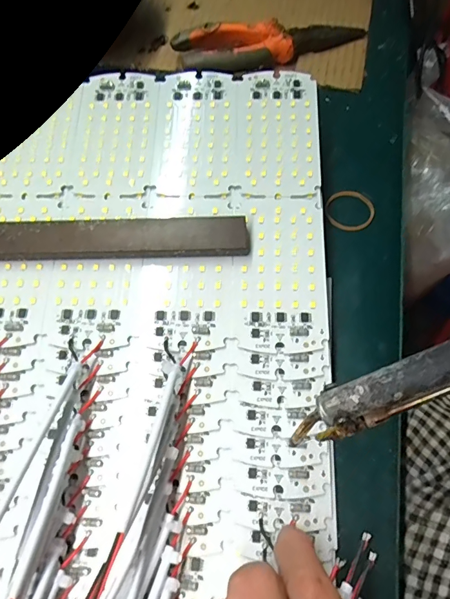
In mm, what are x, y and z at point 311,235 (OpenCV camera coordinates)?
(48, -35, 230)

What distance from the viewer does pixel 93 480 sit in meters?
0.204

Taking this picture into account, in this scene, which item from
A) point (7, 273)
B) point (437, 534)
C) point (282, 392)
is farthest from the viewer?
point (437, 534)

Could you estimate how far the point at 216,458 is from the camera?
20.4 centimetres

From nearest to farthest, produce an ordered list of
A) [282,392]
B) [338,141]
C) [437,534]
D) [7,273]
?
1. [282,392]
2. [7,273]
3. [437,534]
4. [338,141]

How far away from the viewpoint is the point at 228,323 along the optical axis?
217 millimetres

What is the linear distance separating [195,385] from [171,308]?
42 millimetres

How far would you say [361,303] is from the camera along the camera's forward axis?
0.249 m

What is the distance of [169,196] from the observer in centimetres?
24.4

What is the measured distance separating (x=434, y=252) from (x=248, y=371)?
0.348 m

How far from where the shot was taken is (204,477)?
20.2 centimetres

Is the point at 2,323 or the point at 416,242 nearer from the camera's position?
the point at 2,323

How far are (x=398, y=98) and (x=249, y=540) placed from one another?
32.3 centimetres

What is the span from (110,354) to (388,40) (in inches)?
13.07

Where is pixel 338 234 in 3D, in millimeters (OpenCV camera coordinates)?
(74, -43, 271)

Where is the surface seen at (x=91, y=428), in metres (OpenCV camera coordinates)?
(-0.067, 0.065, 0.209)

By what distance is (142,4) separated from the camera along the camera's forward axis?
37.0 cm

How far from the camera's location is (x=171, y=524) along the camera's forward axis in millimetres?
191

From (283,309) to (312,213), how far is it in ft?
0.195

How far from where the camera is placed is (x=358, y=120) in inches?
12.32

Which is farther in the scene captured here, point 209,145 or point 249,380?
point 209,145

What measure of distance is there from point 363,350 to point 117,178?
0.577ft

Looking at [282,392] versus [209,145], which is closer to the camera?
[282,392]
